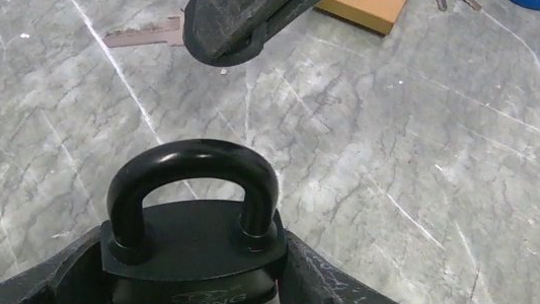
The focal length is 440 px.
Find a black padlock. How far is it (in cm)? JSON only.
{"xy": [193, 252], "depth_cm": 12.1}
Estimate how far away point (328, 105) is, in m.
0.222
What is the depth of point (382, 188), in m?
0.196
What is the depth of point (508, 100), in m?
0.234
